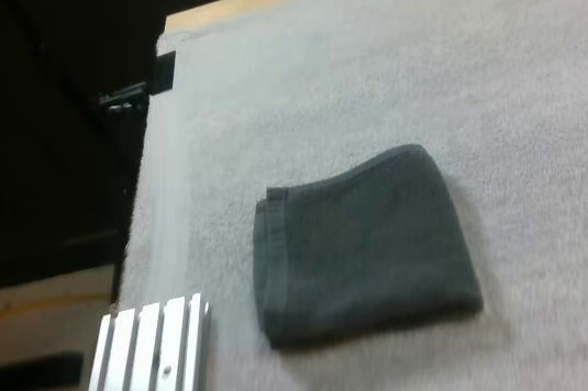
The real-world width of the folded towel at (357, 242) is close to 5.8 inches.
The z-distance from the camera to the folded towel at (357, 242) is 18.1 inches.
